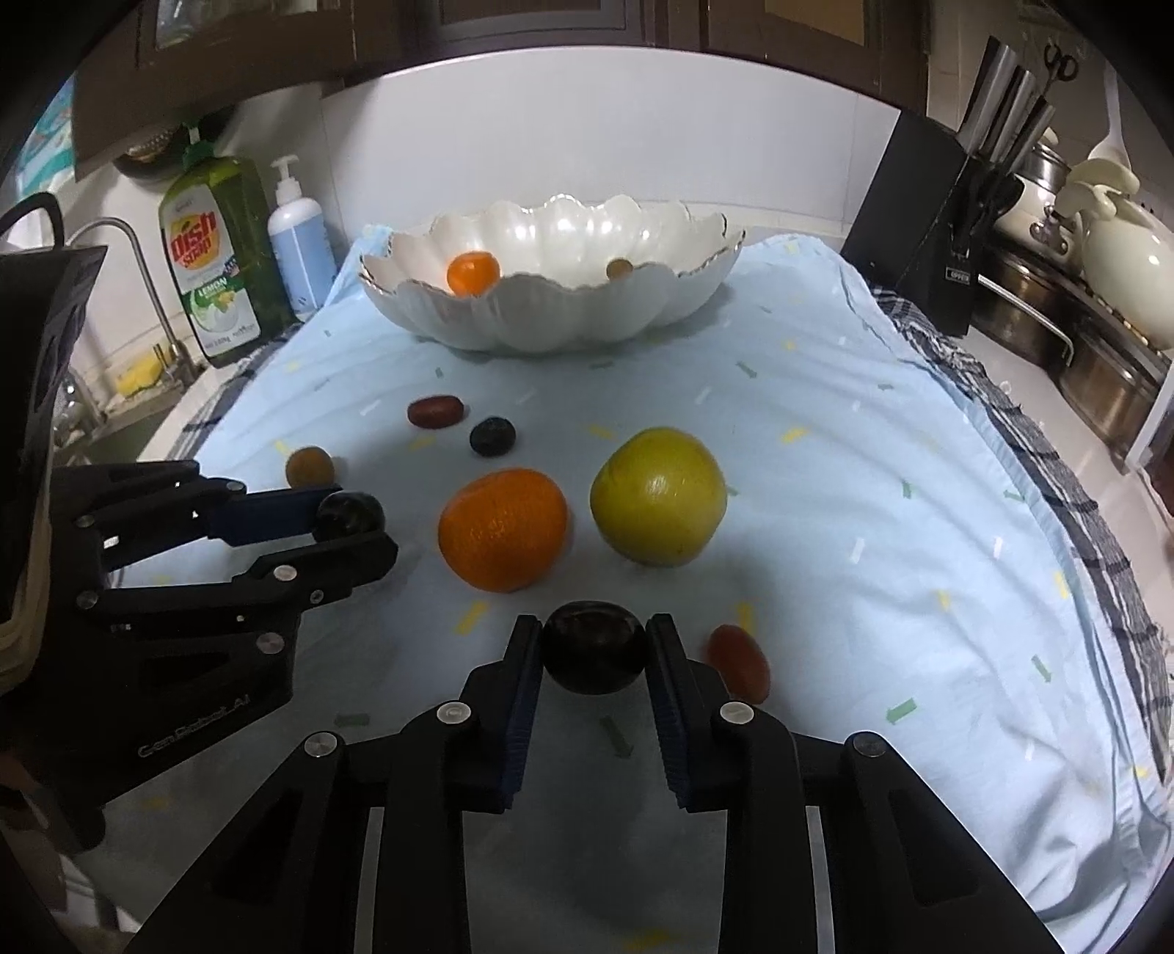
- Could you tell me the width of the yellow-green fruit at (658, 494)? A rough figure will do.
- 4 cm.
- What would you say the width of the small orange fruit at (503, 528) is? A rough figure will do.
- 5 cm.
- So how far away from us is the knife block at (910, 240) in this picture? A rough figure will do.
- 31 cm.
